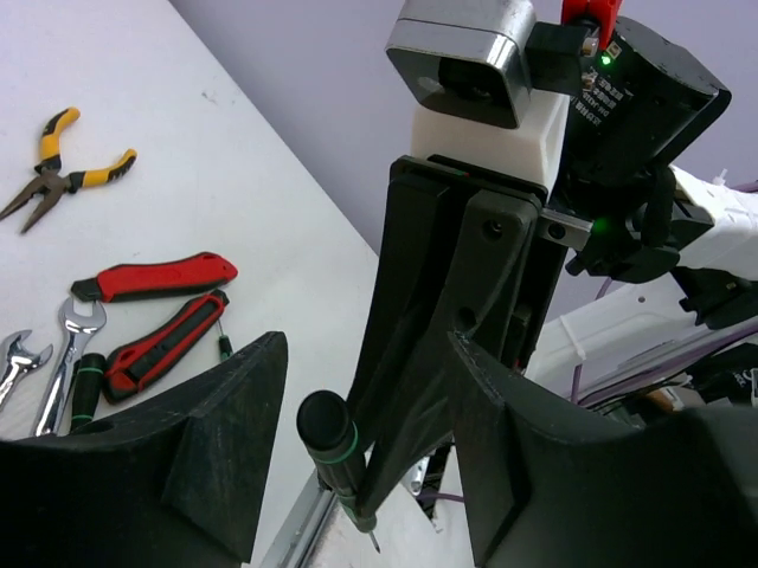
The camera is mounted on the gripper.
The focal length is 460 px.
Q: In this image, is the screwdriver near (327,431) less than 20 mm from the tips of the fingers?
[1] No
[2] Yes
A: 1
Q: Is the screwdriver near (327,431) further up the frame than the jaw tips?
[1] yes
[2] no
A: 2
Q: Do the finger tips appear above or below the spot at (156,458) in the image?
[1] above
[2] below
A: 1
